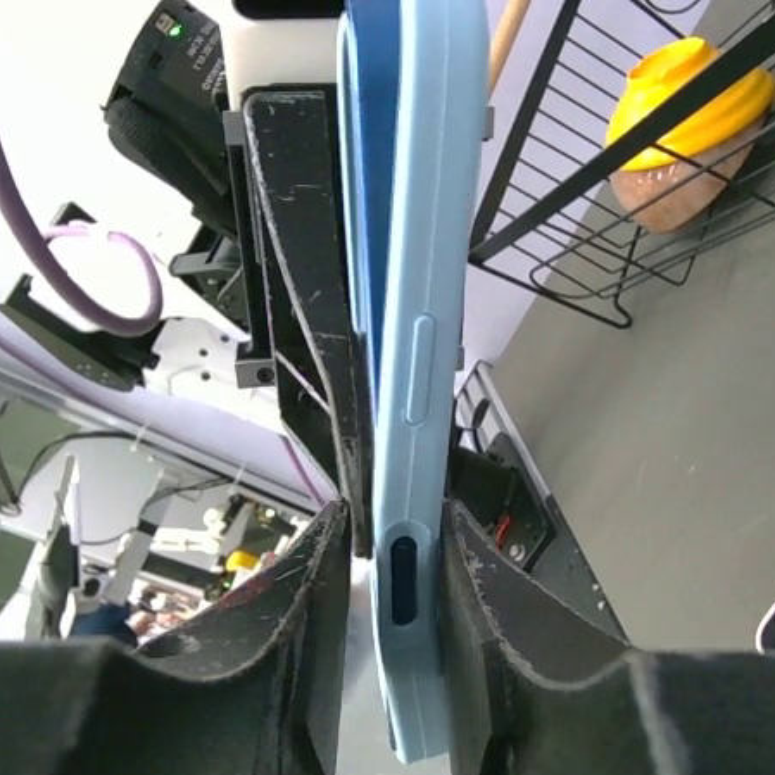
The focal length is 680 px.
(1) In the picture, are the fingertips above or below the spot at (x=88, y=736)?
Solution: Above
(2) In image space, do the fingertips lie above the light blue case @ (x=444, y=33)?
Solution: No
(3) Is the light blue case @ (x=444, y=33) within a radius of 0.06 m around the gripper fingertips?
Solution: No
